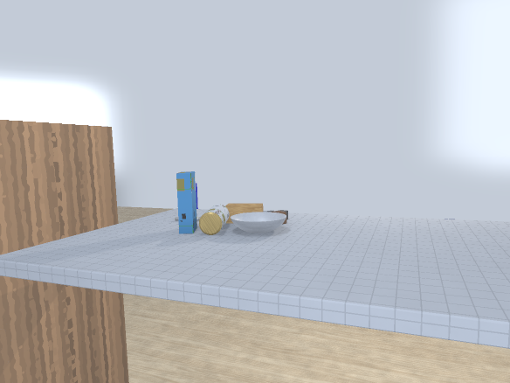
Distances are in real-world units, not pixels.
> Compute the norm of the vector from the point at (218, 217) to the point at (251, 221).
3.1 inches
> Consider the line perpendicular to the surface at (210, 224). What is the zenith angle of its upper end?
90 deg
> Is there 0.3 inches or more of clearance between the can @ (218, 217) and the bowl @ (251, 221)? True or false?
true
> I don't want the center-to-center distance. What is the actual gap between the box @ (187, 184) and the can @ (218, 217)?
0.7 inches
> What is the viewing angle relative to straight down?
84 deg
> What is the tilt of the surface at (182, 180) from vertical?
0 deg
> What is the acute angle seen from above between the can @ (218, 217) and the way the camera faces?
4 deg
